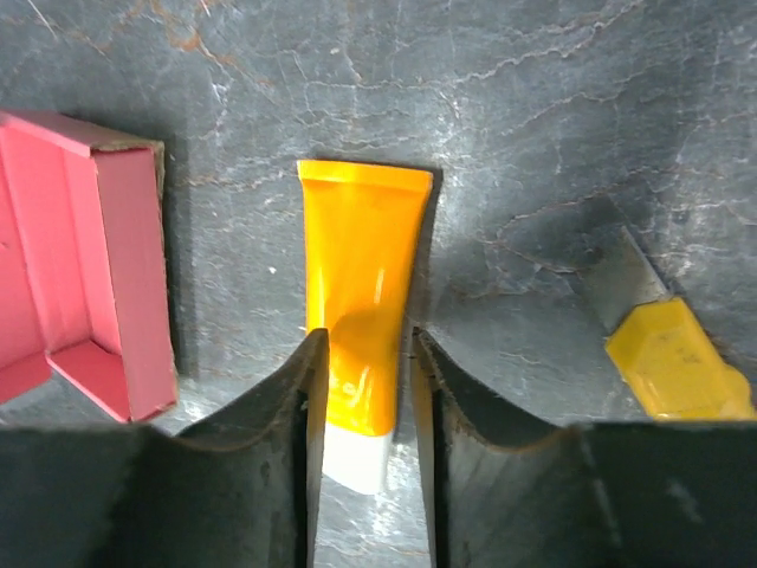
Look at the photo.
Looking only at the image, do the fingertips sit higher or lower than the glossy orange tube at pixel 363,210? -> lower
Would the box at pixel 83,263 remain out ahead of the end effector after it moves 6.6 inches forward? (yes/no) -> no
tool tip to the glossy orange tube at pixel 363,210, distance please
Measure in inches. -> 1.6 inches
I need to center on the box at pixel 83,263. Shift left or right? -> left
